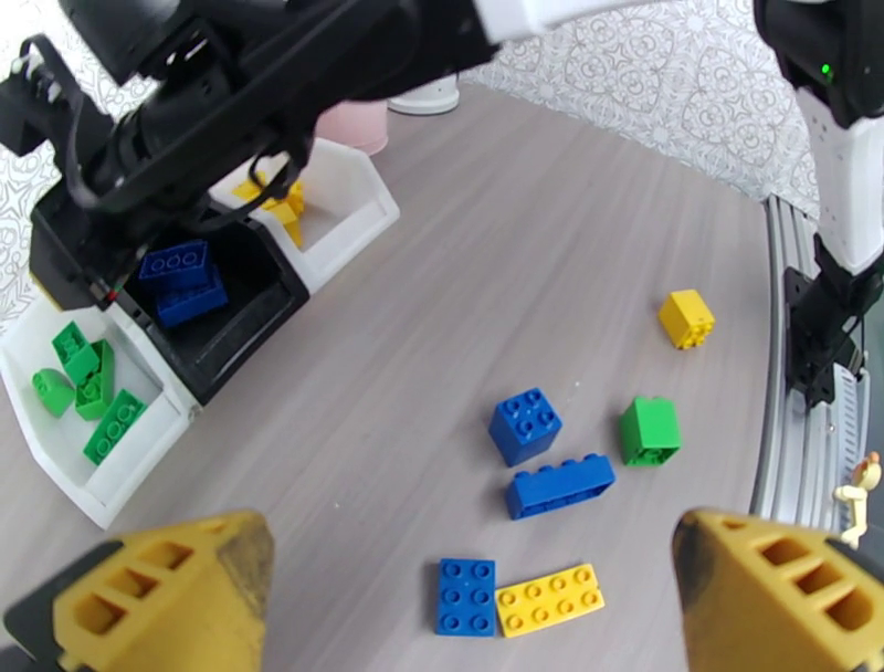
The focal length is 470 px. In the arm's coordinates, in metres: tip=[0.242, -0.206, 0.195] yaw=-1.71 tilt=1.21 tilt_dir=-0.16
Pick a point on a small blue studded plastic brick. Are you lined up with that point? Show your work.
Small blue studded plastic brick: pixel (464, 607)
Where the gripper would land if it went straight down: (443, 614)
Error right in the image ≈ 0.012 m
Error up in the image ≈ 0.005 m
Image right, in the arm's axes = (cos(yaw), sin(yaw)) = (cos(-1.71), sin(-1.71)) = (-0.139, -0.990)
Image up, in the arm's axes = (-sin(yaw), cos(yaw)) = (0.990, -0.139)
Move = error right · image right + error up · image up = 0.012 · (-0.139, -0.990) + 0.005 · (0.990, -0.139) = (0.003, -0.013) m
Target = tip + move = (0.242, -0.206) + (0.003, -0.013) = (0.245, -0.219) m
Length of the move = √(0.003² + (-0.013)²) = 0.013 m
Lined up (within 0.02 m)? 0.013 < 0.02, so yes
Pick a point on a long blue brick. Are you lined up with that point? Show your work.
Long blue brick: pixel (554, 489)
Where the gripper would land if it went straight down: (443, 614)
Error right in the image ≈ 0.064 m
Error up in the image ≈ 0.076 m
Image right, in the arm's axes = (cos(yaw), sin(yaw)) = (cos(-1.71), sin(-1.71)) = (-0.139, -0.990)
Image up, in the arm's axes = (-sin(yaw), cos(yaw)) = (0.990, -0.139)
Move = error right · image right + error up · image up = 0.064 · (-0.139, -0.990) + 0.076 · (0.990, -0.139) = (0.066, -0.074) m
Target = tip + move = (0.242, -0.206) + (0.066, -0.074) = (0.308, -0.280) m
Length of the move = √(0.066² + (-0.074)²) = 0.099 m
Lined up (within 0.02 m)? 0.099 ≥ 0.02, so no
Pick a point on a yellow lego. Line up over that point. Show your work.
Yellow lego: pixel (542, 602)
Where the gripper would land if it went straight down: (443, 614)
Error right in the image ≈ 0.059 m
Error up in the image ≈ 0.007 m
Image right, in the arm's axes = (cos(yaw), sin(yaw)) = (cos(-1.71), sin(-1.71)) = (-0.139, -0.990)
Image up, in the arm's axes = (-sin(yaw), cos(yaw)) = (0.990, -0.139)
Move = error right · image right + error up · image up = 0.059 · (-0.139, -0.990) + 0.007 · (0.990, -0.139) = (-0.001, -0.059) m
Target = tip + move = (0.242, -0.206) + (-0.001, -0.059) = (0.241, -0.265) m
Length of the move = √((-0.001)² + (-0.059)²) = 0.059 m
Already lined up (within 0.02 m)? 0.059 ≥ 0.02, so no
